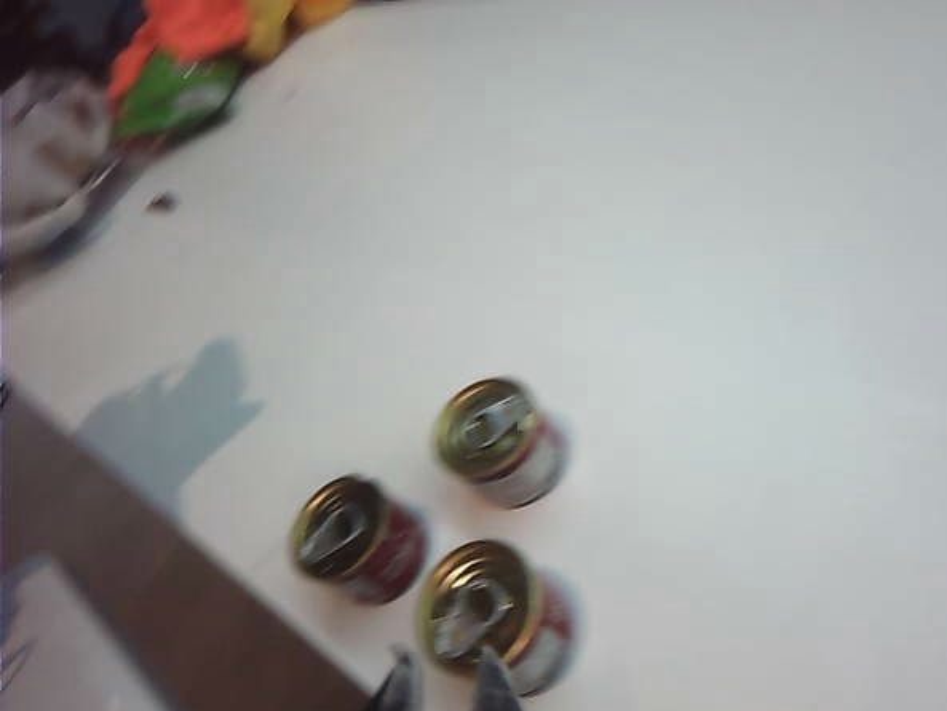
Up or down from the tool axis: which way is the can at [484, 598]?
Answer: down
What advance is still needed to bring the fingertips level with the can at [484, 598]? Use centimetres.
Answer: 13.7
